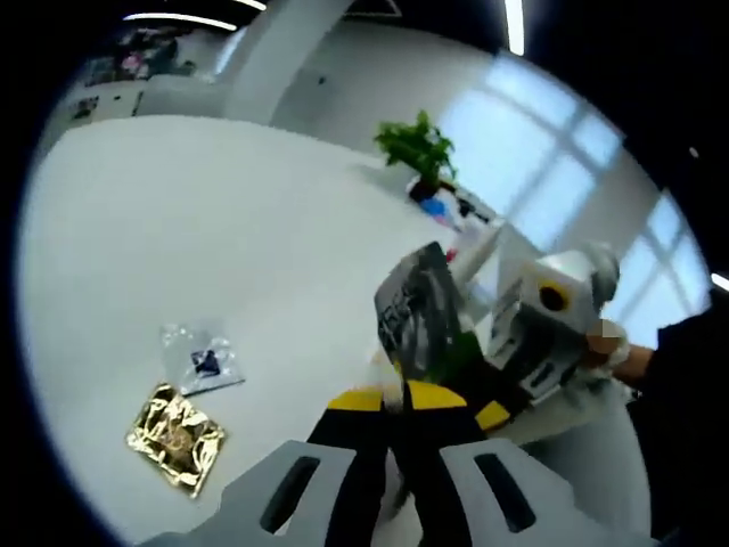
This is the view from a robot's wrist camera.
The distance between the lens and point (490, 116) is 183.0 centimeters.
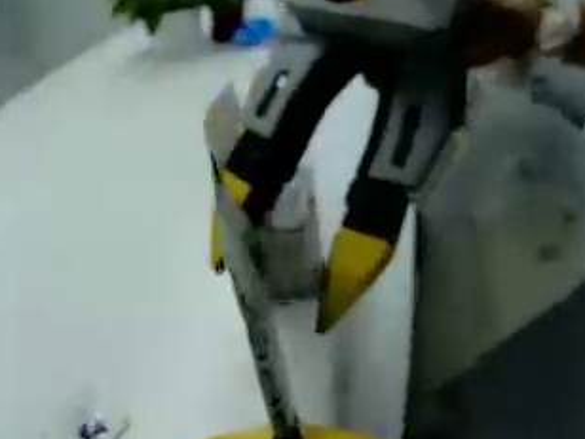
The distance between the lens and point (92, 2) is 218.7 centimeters.
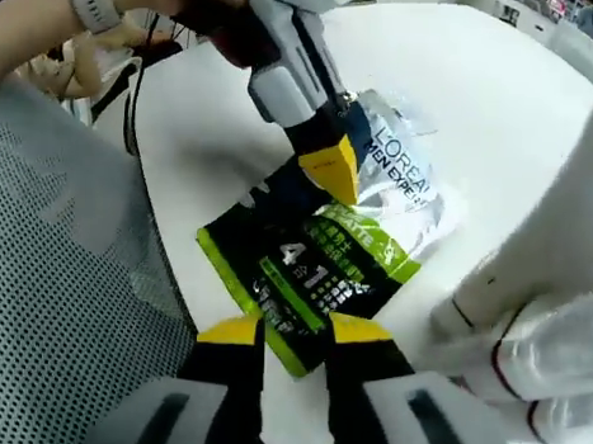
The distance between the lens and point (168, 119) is 25.2 centimeters.
